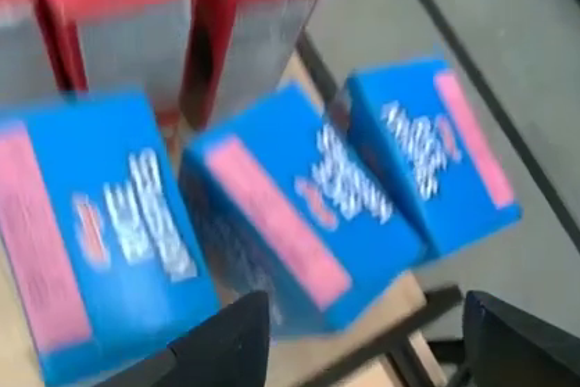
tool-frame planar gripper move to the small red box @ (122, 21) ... 7.2 cm to the left and 6.9 cm up
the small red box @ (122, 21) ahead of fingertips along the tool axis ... 4.9 cm
